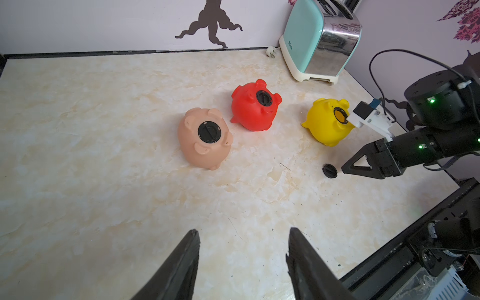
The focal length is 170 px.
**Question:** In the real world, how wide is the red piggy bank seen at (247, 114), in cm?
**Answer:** 11.5cm

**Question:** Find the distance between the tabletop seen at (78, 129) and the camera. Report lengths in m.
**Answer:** 0.368m

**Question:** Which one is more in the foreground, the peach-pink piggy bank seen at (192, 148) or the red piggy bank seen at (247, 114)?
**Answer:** the peach-pink piggy bank

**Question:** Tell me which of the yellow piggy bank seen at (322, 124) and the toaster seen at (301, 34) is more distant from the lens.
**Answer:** the toaster

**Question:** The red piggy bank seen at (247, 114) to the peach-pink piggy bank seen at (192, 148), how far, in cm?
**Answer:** 15.1cm

